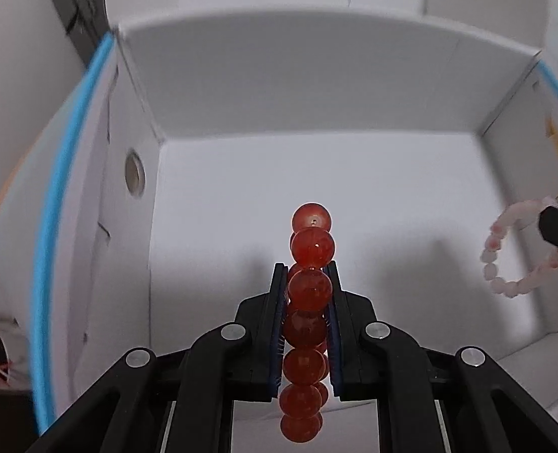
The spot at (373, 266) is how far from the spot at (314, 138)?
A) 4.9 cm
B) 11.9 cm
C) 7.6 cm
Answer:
B
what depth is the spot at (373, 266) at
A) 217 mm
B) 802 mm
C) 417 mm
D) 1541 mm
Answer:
A
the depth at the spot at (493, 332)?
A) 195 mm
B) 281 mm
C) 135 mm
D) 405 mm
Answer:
A
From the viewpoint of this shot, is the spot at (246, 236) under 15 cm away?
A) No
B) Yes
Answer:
A
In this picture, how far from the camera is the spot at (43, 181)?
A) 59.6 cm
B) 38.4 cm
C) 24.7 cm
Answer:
C
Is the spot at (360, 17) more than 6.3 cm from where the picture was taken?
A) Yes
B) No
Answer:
A
